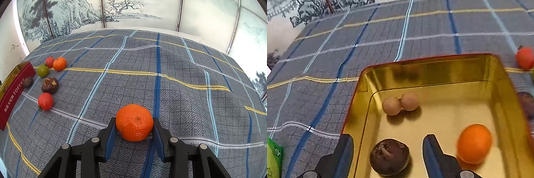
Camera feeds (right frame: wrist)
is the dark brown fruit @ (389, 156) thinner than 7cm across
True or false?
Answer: True.
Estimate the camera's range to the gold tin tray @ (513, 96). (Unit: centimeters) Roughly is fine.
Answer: Approximately 16cm.
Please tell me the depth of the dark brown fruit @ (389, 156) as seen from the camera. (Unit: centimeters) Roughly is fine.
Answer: Approximately 17cm.
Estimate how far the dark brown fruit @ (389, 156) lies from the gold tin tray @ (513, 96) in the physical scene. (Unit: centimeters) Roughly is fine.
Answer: Approximately 14cm.
